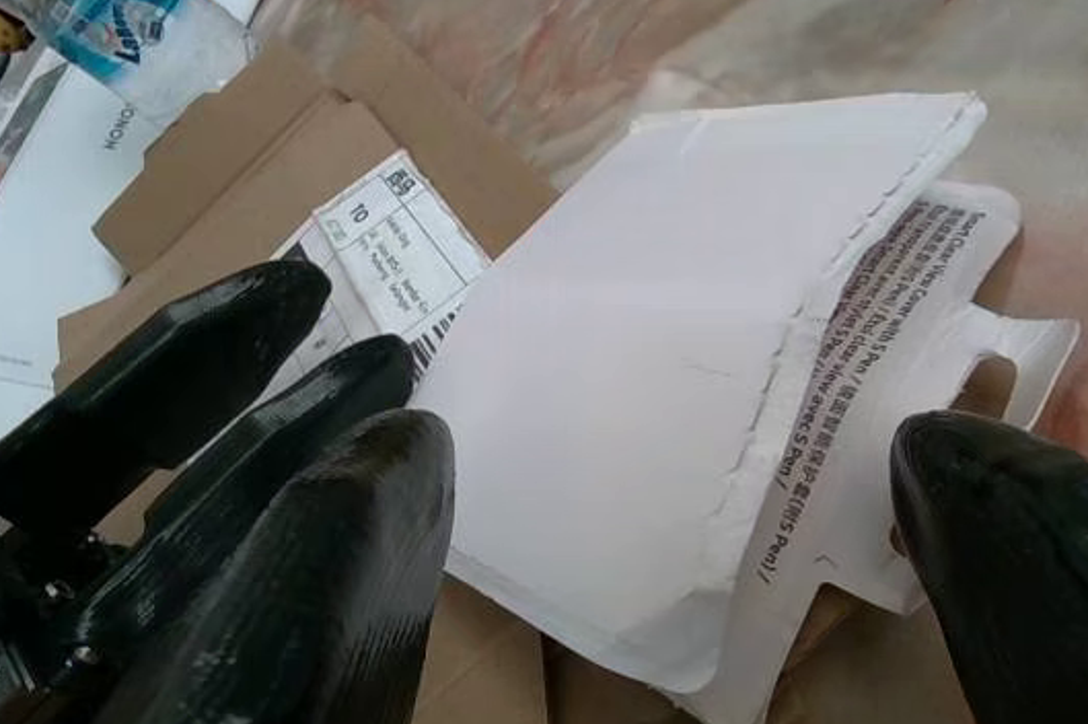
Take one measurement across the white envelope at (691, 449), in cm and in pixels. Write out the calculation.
Physical size ~ 9.8 cm
Edges: (567, 646), (916, 95)
Size in pixels = sqrt((916 - 567)**2 + (646 - 95)**2) = 652 px
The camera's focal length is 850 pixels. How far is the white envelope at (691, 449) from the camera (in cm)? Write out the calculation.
Distance = focal length * physical size / size in pixels = 850 * 9.8 / 652 = 12.8 cm
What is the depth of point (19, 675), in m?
0.138
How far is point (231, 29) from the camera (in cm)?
31.9
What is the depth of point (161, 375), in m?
0.177
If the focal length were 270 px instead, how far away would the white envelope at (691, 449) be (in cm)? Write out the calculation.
Distance = focal length * physical size / size in pixels = 270 * 9.8 / 652 = 4.1 cm
